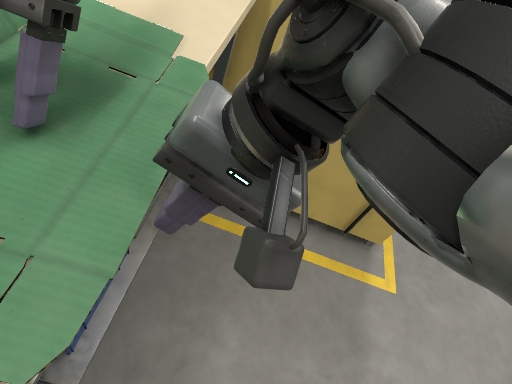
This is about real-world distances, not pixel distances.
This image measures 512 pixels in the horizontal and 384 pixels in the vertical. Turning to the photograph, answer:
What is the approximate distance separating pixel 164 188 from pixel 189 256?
0.263 meters

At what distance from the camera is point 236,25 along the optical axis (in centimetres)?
55.5

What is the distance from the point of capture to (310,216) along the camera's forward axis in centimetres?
140.3

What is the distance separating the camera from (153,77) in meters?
0.384

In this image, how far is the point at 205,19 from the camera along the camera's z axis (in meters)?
0.513

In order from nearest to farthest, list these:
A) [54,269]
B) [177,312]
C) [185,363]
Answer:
[54,269]
[185,363]
[177,312]

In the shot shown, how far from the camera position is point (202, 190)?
0.743 ft

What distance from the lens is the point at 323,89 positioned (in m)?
0.145

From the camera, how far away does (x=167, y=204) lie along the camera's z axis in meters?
0.267

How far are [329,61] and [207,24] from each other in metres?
0.437

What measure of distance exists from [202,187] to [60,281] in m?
0.115

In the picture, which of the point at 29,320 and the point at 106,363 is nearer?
the point at 29,320

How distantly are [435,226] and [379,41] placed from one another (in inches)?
2.79

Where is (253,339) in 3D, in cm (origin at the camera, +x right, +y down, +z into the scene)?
(-0.8, 48.8, 109.1)

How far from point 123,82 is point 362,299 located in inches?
48.77

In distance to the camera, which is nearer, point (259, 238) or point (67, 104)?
point (259, 238)

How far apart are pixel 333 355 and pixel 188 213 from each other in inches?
42.57

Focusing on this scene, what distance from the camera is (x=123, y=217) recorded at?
26.4 cm

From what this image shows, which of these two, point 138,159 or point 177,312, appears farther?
point 177,312

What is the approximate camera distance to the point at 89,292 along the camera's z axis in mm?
223

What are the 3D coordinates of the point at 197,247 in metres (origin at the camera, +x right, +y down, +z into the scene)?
(-0.219, 0.207, 1.231)

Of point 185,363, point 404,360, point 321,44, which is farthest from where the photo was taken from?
point 404,360

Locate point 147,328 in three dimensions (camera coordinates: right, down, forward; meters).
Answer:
(-0.334, 0.420, 1.013)
